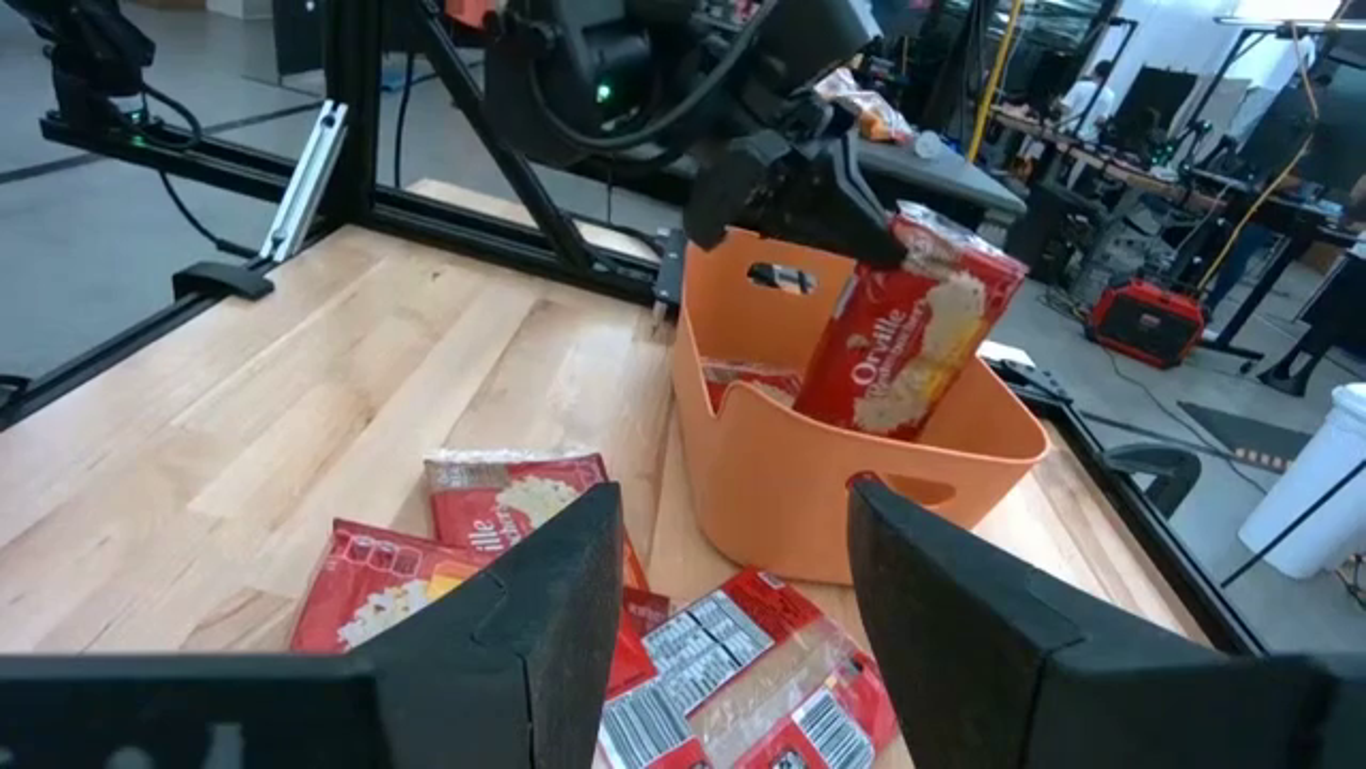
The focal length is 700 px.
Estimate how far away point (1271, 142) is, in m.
3.559
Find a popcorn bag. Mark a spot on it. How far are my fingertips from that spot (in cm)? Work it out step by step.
Where the fingertips would meet: at (745, 506), depth: about 10.9 cm
Popcorn bag: at (918, 312), depth: about 37.4 cm
Forward = object depth - fingertip depth = 37.4 - 10.9 = 26.5 cm
Right of the fingertips: about 11.9 cm
Down from the fingertips: about -5.9 cm
Straight-line distance = sqrt(forward^2 + right^2 + down^2) = sqrt(26.5^2 + 11.9^2 + (-5.9)^2) = 29.6 cm
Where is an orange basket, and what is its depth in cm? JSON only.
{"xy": [775, 462], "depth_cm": 35.0}
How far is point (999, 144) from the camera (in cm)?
554.9
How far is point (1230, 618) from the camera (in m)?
0.465
